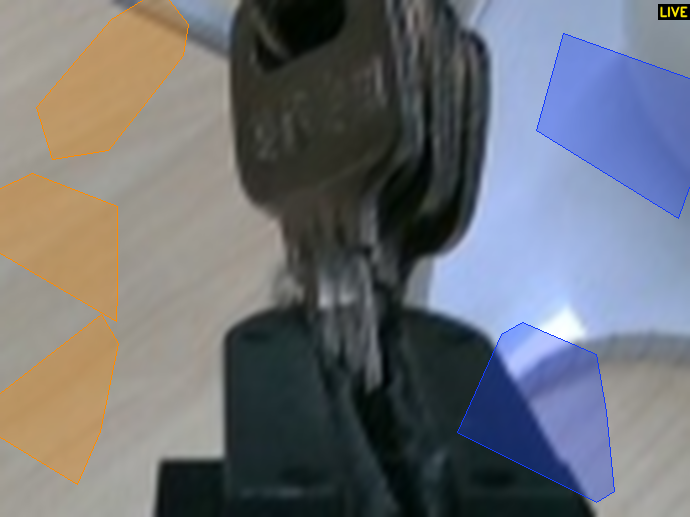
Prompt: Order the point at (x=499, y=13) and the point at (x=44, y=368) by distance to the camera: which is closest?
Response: Looking at the point at (x=499, y=13) and the point at (x=44, y=368), the camera sits closer to the point at (x=44, y=368).

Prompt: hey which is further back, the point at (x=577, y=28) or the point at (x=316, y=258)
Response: Of the point at (x=577, y=28) and the point at (x=316, y=258), the one with the larger depth is the point at (x=577, y=28).

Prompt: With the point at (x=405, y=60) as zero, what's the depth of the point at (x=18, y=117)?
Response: The range offset of the point at (x=18, y=117) beyond the point at (x=405, y=60) is 256 millimeters.

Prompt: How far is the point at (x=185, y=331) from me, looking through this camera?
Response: The camera is separated from the point at (x=185, y=331) by 326 millimeters.

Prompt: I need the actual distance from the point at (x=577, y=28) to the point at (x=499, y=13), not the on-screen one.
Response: Taking depth into account, the point at (x=577, y=28) and the point at (x=499, y=13) are 25 millimeters apart.

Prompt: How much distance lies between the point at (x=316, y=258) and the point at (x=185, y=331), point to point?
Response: Going straight from the point at (x=316, y=258) to the point at (x=185, y=331) covers 210 millimeters.

